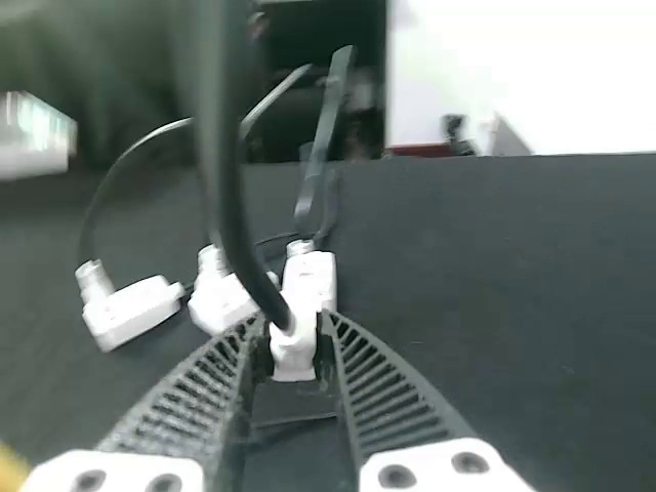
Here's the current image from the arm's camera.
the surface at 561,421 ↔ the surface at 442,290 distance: 10 cm
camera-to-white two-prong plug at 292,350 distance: 12 cm
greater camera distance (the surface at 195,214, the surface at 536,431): The surface at 195,214
